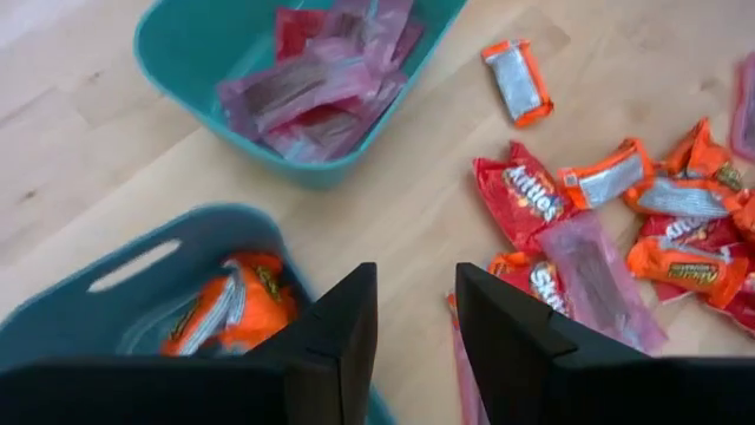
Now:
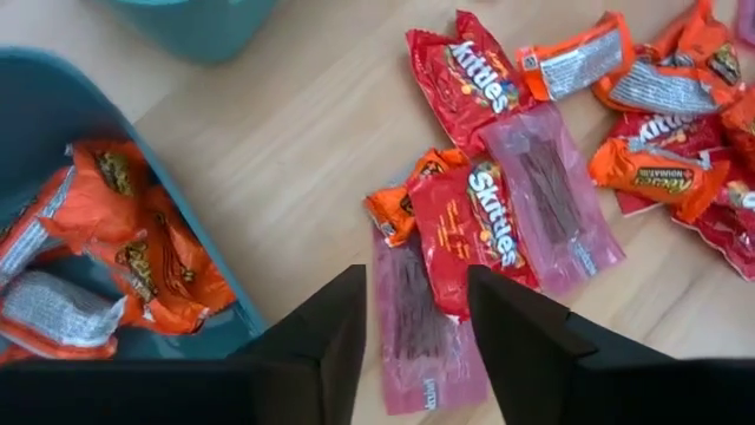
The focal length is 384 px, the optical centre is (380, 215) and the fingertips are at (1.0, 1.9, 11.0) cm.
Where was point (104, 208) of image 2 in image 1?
[270, 316]
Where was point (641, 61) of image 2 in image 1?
[659, 176]
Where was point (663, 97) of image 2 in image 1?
[683, 204]
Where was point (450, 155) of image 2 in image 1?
[514, 257]
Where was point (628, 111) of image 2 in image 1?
[653, 214]
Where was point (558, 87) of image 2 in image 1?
[595, 199]
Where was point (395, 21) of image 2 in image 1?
[460, 150]
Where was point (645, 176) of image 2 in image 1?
[677, 270]
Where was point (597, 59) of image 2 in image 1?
[624, 176]
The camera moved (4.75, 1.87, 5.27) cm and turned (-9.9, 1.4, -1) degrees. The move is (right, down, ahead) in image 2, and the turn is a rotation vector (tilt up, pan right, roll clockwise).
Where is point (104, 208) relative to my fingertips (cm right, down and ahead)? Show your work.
Same point in image 1: (270, 316)
Lens distortion: small
With the camera's turn undone = (270, 316) rotated by (9.9, -1.4, 1) degrees = (262, 246)
Parallax in x = 262 − 104 = 158 px
Pixels from centre = 262 − 380 = -118 px
Depth = (focal length × move right − pixels from centre × move ahead) / parallax = (384 × 4.75 − (-118) × 5.27) / 158 = (1824 − (-621.86)) / 158 = 2445.86 / 158 = 15.5 cm
Right of the camera ≈ -11.4 cm
Down from the camera ≈ -0.3 cm
From the fingertips = (right, down, depth) − fingertips = (-11.4, -0.3, 15.5) − (1.0, 1.9, 11.0) = (-12.4, -2.2, 4.5) cm
Is that point where the fingertips would close? no
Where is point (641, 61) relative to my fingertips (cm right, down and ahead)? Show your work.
Same point in image 1: (659, 176)
Lens distortion: small
With the camera's turn undone = (659, 176) rotated by (9.9, -1.4, 1) degrees = (655, 113)
Parallax in y = 113 − 61 = 52 px
Pixels from centre = 113 − 215 = -102 px
Depth = (focal length × move down − pixels from centre × move ahead) / parallax = (384 × 1.87 − (-102) × 5.27) / 52 = (718.08 − (-537.54)) / 52 = 1255.62 / 52 = 24.1 cm
Right of the camera ≈ 16.6 cm
Down from the camera ≈ -9.8 cm
From the fingertips = (right, down, depth) − fingertips = (16.6, -9.8, 24.1) − (1.0, 1.9, 11.0) = (15.6, -11.7, 13.1) cm
Is that point where the fingertips would close? no
